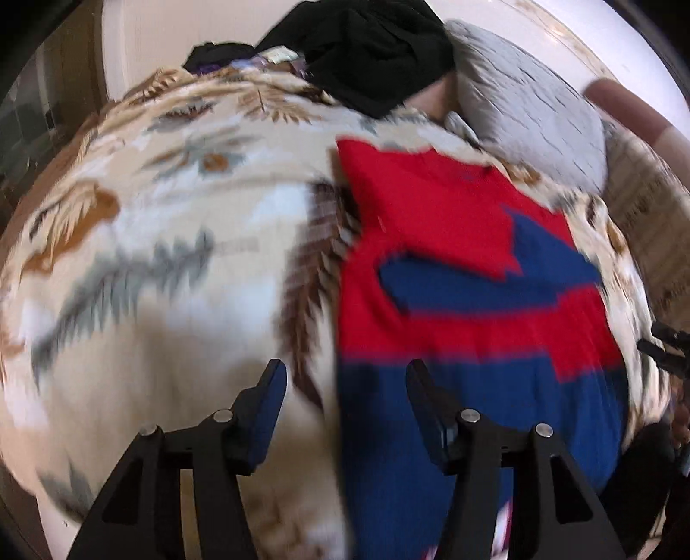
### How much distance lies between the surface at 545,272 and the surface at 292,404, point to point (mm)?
282

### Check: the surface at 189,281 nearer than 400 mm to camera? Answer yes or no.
Yes

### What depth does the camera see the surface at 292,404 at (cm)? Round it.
15

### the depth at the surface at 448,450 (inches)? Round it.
3

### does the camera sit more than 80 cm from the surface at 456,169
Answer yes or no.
No

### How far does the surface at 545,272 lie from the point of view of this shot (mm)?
228

